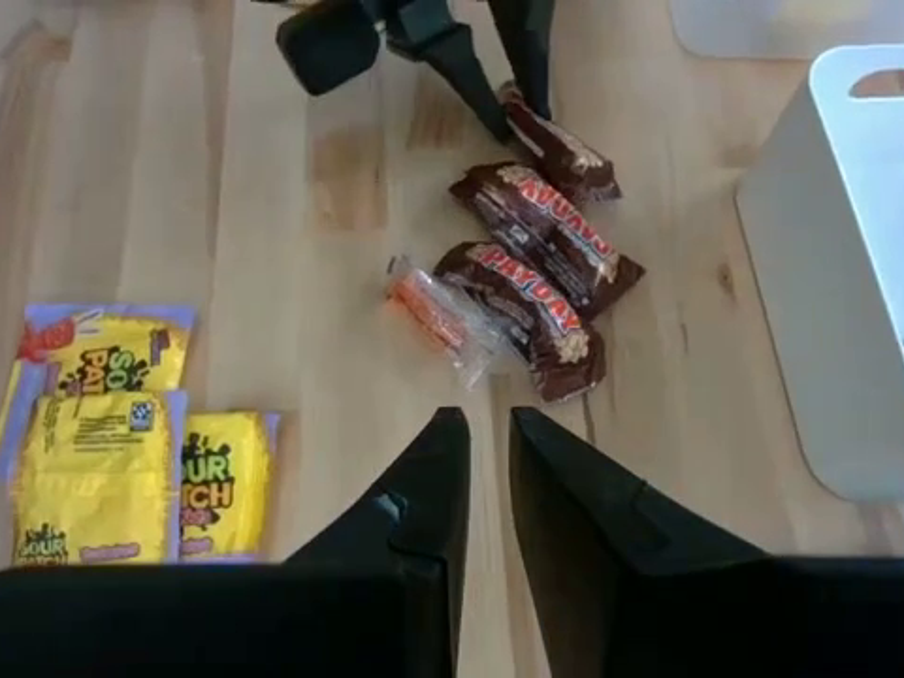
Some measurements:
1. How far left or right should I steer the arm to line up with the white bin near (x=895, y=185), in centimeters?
right: 23.7cm
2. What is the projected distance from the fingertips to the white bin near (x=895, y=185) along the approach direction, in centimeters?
about 24.6cm
